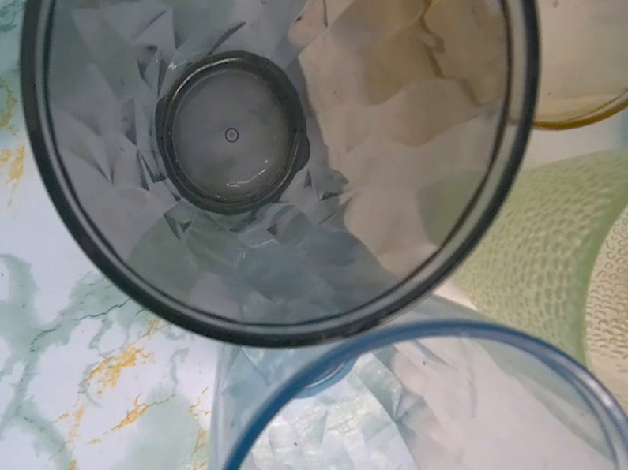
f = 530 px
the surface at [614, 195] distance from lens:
148 millimeters
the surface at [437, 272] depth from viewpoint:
96 millimeters
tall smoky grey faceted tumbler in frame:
1
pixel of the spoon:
not in frame
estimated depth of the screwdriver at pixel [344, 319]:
not found
